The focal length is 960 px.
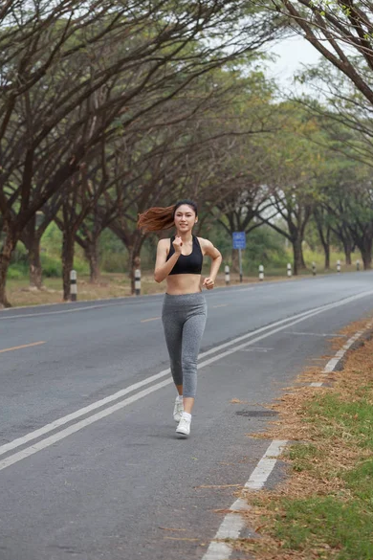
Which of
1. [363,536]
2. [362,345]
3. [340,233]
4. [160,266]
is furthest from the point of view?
[340,233]

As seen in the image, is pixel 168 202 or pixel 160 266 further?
pixel 168 202

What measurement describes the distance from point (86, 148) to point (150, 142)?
1644 cm

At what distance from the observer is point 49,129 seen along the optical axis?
84.6ft

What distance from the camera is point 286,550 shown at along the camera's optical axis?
16.3 ft

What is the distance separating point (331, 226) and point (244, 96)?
146 feet

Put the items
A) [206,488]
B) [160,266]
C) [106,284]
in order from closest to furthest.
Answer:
[206,488], [160,266], [106,284]

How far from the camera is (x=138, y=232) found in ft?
139

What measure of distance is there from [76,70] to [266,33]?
695 centimetres

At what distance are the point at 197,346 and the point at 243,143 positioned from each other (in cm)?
3472

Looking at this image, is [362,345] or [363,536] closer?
[363,536]

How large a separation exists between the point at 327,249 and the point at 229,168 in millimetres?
31570

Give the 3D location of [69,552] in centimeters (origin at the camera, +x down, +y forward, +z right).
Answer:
(140, 492, -60)

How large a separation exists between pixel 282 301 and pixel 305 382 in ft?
63.3

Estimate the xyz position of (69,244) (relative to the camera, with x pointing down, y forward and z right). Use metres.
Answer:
(-1.28, 34.53, -4.22)

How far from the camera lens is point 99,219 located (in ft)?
159

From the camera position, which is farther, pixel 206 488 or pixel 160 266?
pixel 160 266

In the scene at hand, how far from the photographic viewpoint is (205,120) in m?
35.5

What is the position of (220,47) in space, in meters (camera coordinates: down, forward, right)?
(-5.68, 23.40, 0.83)

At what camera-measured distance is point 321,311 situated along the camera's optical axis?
2620 cm

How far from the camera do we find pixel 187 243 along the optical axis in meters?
8.29

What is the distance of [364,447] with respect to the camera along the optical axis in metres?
7.60

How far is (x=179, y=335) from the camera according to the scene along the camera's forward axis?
27.7 ft
